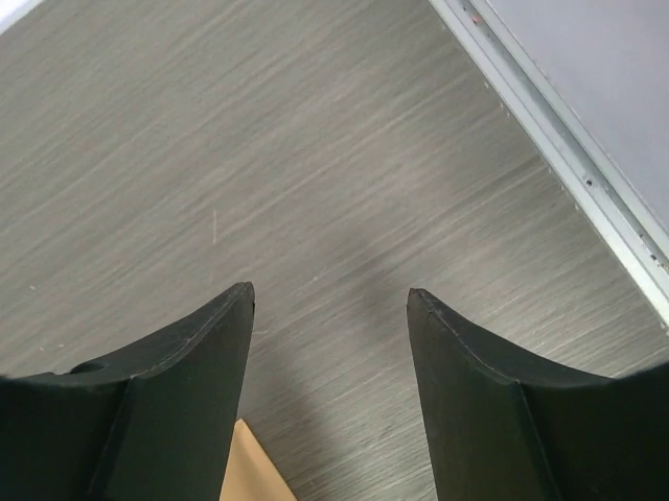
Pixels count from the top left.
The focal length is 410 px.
- depth of the spot at pixel [205, 205]
Tell me briefly.
- The spot at pixel [205, 205] sits 0.343 m from the camera.
- depth of the spot at pixel [159, 347]
Tell me briefly.
- The spot at pixel [159, 347] sits 0.088 m from the camera.
- depth of the spot at pixel [294, 352]
Tell me briefly.
- The spot at pixel [294, 352] sits 0.309 m from the camera.
- depth of the spot at pixel [467, 399]
Tell me briefly.
- The spot at pixel [467, 399] sits 0.083 m from the camera.
- depth of the spot at pixel [348, 72]
Tell me briefly.
- The spot at pixel [348, 72] sits 0.328 m from the camera.
- depth of the spot at pixel [388, 377]
Tell me briefly.
- The spot at pixel [388, 377] sits 0.291 m from the camera.
- What is the distance between the camera and the spot at pixel [127, 352]? Use a full sentence.
- The photo places the spot at pixel [127, 352] at a depth of 0.085 m.
- Measure the straight-line distance from the spot at pixel [467, 399] to the spot at pixel [127, 352]. Use a full sentence.
- A straight line from the spot at pixel [467, 399] to the spot at pixel [127, 352] would be 0.071 m long.
